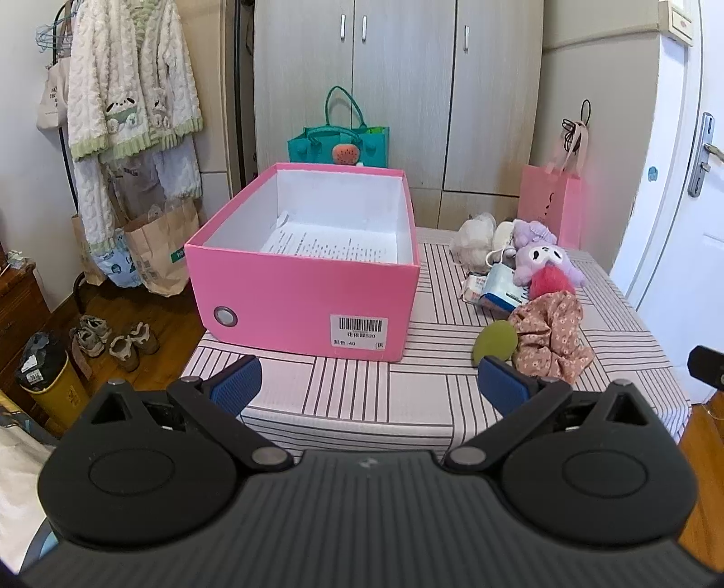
(1) Estimate the depth separation of the pink paper bag at pixel (x=550, y=203) relative to the blue packet at pixel (x=502, y=289). Report lengths in inches. Just the number.
Solution: 21.8
(2) Work out how far the floral cloth at pixel (x=550, y=337) is from the blue packet at pixel (x=502, y=289). Report lengths in inches. Just the number.
Solution: 3.2
(3) What distance is there between the purple plush at pixel (x=540, y=258) and point (x=359, y=218), in inches? Just the number.
Solution: 11.2
